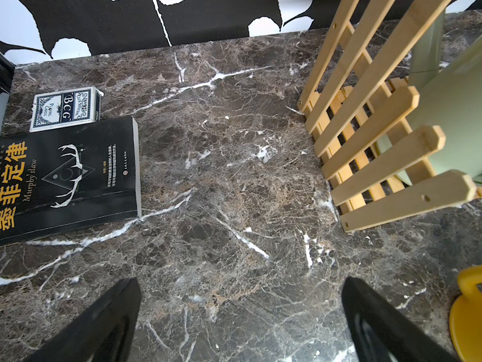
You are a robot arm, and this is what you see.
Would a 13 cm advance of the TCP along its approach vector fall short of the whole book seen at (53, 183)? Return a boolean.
true
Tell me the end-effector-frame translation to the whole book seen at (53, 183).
left by 25.2 cm / down by 6.0 cm / forward by 18.4 cm
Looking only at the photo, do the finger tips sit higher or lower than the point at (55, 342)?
higher
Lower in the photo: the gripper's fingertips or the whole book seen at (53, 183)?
the gripper's fingertips
